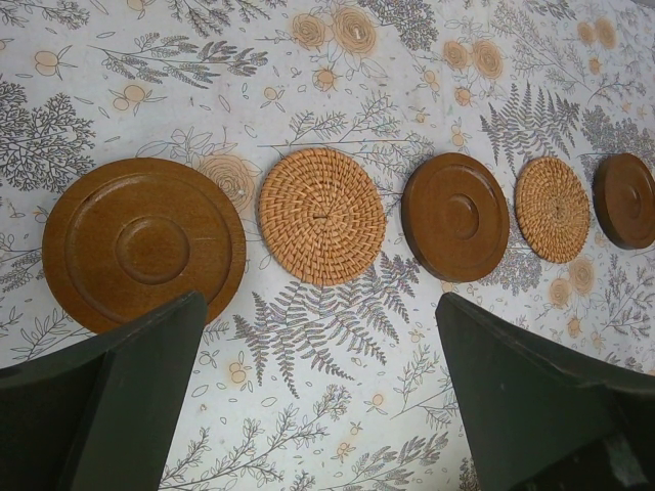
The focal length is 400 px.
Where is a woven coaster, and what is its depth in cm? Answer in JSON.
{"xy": [321, 217], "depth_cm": 28.3}
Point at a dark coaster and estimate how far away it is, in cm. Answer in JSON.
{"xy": [455, 219], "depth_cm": 33.5}
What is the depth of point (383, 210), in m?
0.30
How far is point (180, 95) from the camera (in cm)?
25.7
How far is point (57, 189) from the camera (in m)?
0.22
